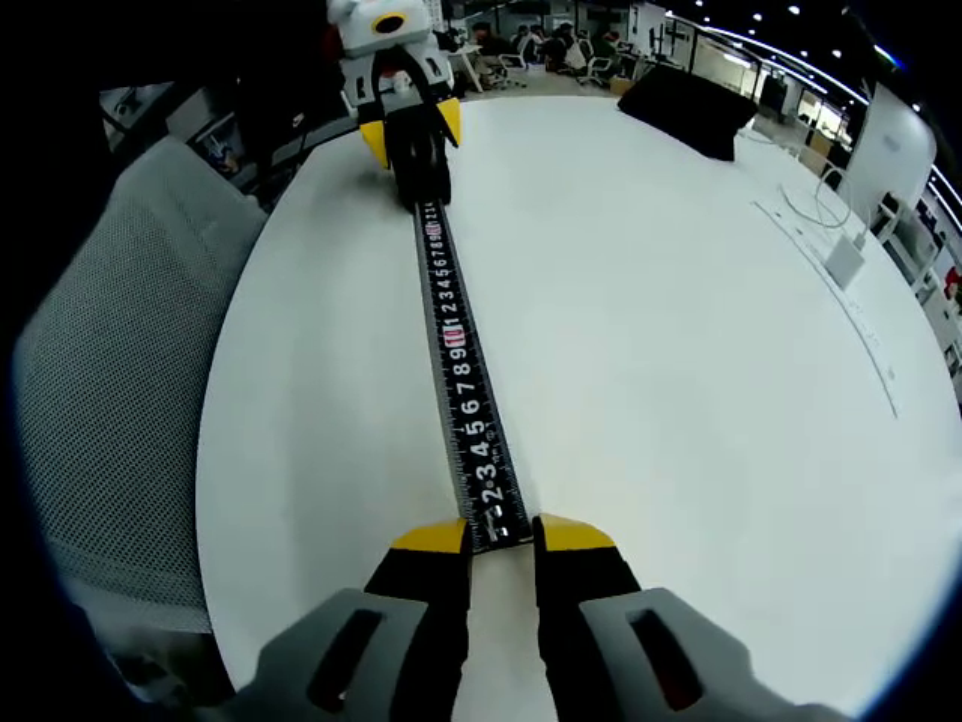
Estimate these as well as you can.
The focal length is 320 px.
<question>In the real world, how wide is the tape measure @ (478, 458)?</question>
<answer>2.4 centimetres</answer>
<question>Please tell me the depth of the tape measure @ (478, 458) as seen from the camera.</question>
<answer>13.3 centimetres</answer>
